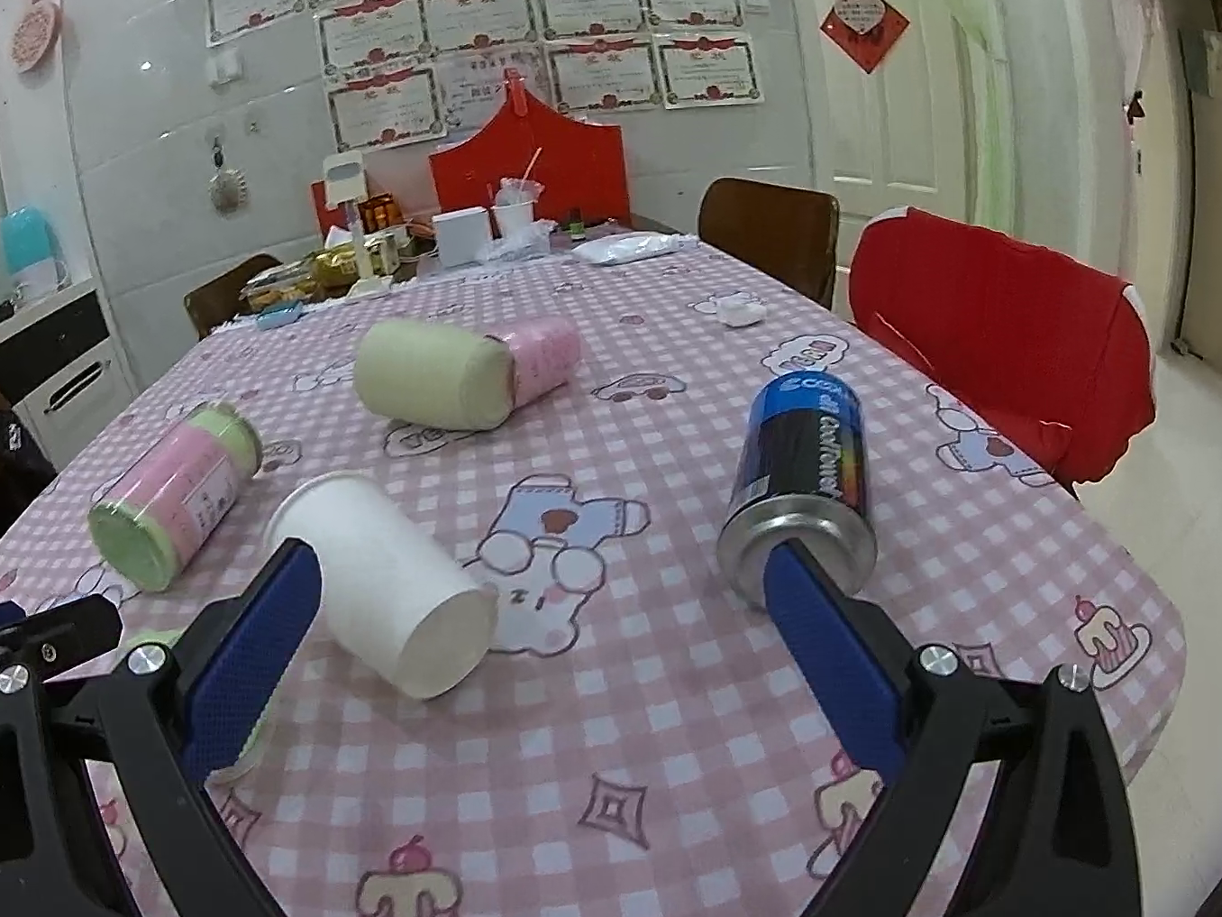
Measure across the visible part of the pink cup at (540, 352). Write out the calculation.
Physical size ~ 5.3 cm
Endpoints: (528, 319), (553, 388)
Size in pixels = sqrt((553 - 528)**2 + (388 - 319)**2) = 73 px
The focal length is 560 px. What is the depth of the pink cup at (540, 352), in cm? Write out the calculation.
Depth = focal length * physical size / size in pixels = 560 * 5.3 / 73 = 40.7 cm
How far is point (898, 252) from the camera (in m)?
0.559
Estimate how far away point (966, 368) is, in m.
0.480
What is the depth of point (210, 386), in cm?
57.9
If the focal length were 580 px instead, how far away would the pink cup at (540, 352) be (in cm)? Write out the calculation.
Depth = focal length * physical size / size in pixels = 580 * 5.3 / 73 = 42.1 cm
